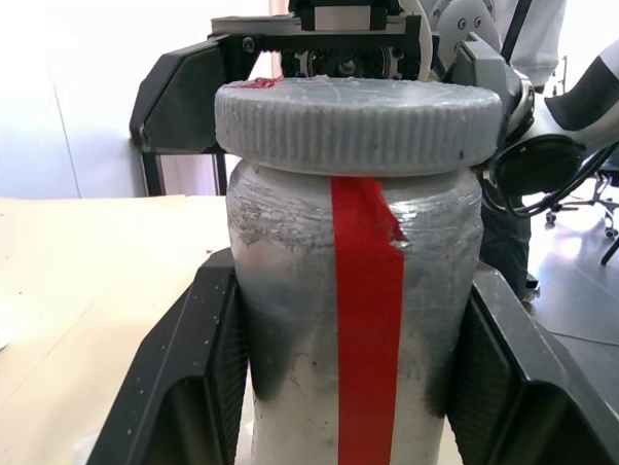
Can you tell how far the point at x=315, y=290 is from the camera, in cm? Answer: 6cm
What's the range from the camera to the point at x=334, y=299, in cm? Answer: 6cm
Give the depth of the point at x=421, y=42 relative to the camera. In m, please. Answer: 0.14m
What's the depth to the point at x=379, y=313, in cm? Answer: 6cm
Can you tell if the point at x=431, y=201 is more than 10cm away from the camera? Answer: nope
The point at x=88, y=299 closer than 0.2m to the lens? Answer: nope
